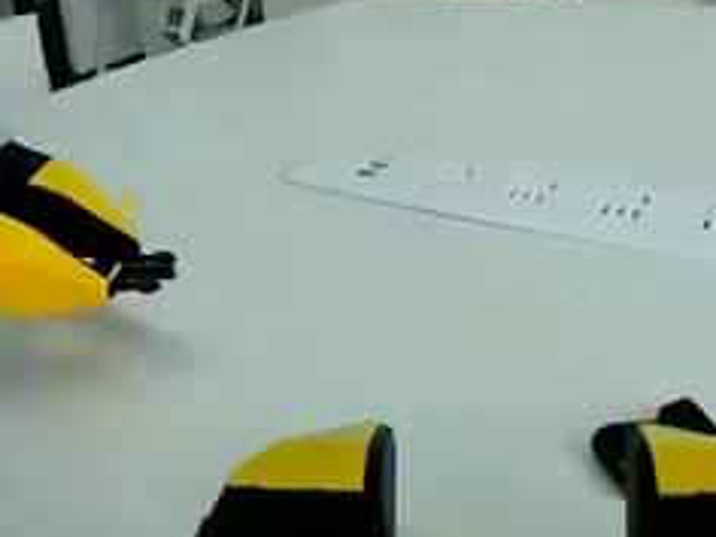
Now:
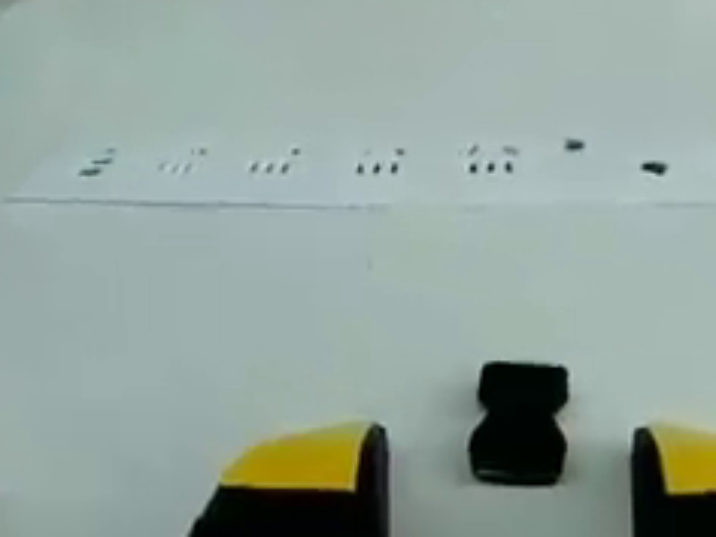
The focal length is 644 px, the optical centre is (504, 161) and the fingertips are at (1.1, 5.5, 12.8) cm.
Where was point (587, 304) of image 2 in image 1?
out of view
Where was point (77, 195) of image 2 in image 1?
[344, 188]
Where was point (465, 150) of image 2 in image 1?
[705, 207]
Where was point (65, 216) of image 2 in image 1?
[328, 207]
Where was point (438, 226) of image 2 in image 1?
[657, 272]
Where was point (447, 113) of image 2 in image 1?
[698, 168]
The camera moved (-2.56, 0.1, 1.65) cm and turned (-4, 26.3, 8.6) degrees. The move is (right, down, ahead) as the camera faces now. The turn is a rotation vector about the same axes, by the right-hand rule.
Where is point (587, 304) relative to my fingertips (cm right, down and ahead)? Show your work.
In image 1: out of view, so can't triangulate
Depth by eye: about 18.3 cm
Right of the camera = (x - centre x) * depth / focal length = (587 - 504) * 18.3 / 644 = 2.4 cm
Down from the camera = (y - centre y) * depth / focal length = (304 - 161) * 18.3 / 644 = 4.1 cm
From the fingertips = (right, down, depth) - fingertips = (2.4, 4.1, 18.3) - (1.1, 5.5, 12.8) = (1.3, -1.4, 5.5) cm
Between the fingers? no
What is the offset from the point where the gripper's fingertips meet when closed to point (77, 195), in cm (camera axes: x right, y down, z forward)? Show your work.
In image 1: (344, 188)
Lens distortion: too large to triangulate
Depth by eye: about 23.6 cm
Right of the camera: about -18.7 cm
Down from the camera: about 1.5 cm
From the fingertips = (right, down, depth) - fingertips = (-18.7, 1.5, 23.6) - (1.1, 5.5, 12.8) = (-19.8, -4.0, 10.8) cm
Between the fingers? no
